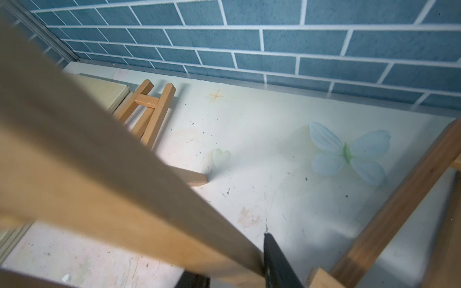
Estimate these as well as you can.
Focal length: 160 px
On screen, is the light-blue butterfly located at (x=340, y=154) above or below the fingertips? above
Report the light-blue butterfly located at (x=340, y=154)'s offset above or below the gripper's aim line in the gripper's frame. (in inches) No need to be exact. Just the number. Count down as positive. 1
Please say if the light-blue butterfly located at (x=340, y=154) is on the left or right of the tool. right
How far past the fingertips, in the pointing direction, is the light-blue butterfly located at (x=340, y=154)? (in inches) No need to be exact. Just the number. 6
